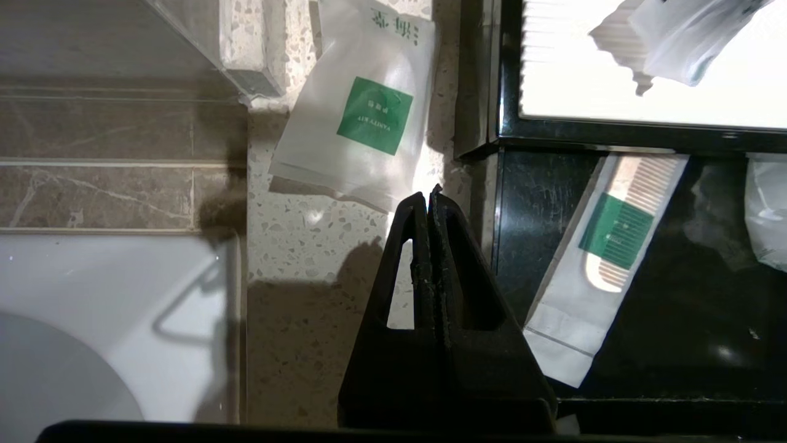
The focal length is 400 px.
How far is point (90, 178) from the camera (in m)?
0.435
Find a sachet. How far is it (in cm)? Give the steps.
Pixel: (362, 131)
Edge pixels: (305, 83), (426, 119)
Span in the image = √((426 - 305)² + (119 - 83)²) = 126 px
True span ≈ 5.8 cm
Distance from the camera = focal length × true span / span in the image = 400 × 5.8 / 126 = 18.4 cm
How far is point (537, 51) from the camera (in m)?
0.137
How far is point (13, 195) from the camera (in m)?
0.423
